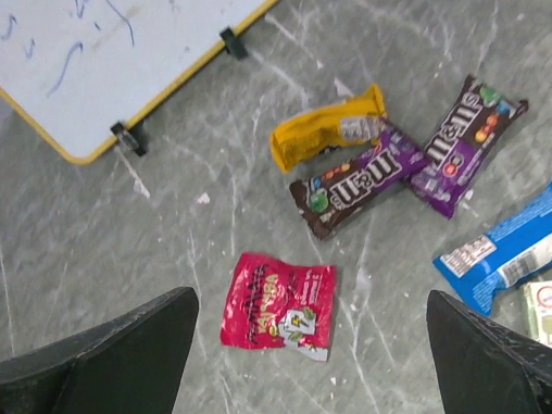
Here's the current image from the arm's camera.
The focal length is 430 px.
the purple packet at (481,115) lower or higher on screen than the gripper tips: higher
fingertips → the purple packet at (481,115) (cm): 28
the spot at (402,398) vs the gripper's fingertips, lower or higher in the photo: lower
